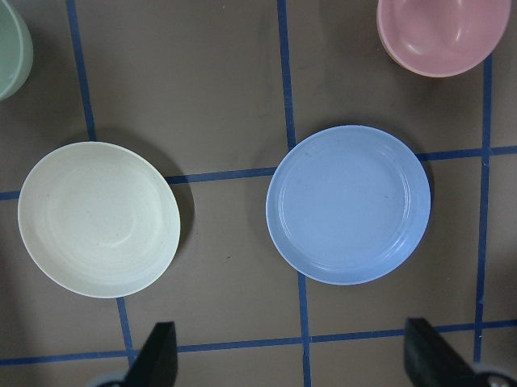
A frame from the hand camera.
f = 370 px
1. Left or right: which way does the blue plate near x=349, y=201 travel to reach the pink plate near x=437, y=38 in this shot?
right
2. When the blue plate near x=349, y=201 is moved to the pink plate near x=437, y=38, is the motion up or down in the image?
up
